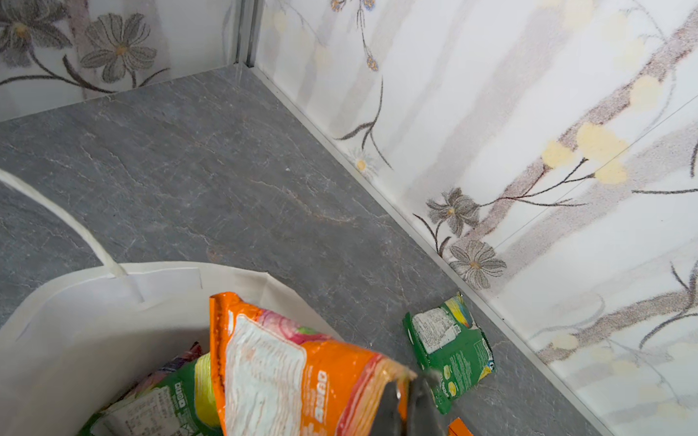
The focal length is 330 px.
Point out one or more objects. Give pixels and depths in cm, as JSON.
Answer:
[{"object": "orange packet", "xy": [287, 389], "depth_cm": 12.5}]

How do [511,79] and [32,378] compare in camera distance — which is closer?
[32,378]

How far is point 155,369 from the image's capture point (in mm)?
287

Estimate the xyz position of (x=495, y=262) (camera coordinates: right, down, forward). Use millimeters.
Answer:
(267, 75, 566)

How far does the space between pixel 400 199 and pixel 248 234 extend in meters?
0.283

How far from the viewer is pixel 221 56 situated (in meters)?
0.687

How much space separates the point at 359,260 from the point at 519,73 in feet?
1.149

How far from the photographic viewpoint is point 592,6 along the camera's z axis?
0.328 m

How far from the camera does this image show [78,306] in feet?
0.665

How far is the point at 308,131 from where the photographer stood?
2.130 feet

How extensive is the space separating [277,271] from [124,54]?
1.291 ft

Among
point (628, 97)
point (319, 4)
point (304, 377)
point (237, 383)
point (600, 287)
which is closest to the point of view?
point (304, 377)

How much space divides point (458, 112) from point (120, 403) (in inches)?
18.93

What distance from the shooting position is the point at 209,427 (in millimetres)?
256

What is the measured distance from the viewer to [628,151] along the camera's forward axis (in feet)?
1.202

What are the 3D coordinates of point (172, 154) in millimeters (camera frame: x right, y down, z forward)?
(-250, -87, 533)

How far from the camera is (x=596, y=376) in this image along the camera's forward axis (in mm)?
538

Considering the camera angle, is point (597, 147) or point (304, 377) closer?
point (304, 377)
